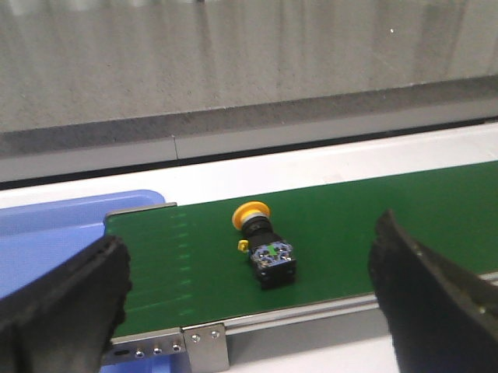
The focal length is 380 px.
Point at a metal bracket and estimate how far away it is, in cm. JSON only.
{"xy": [205, 339], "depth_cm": 31.5}
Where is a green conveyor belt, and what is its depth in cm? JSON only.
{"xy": [192, 279], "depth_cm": 34.5}
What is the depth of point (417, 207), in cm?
41.2
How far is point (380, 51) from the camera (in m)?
0.71
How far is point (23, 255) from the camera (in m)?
0.46
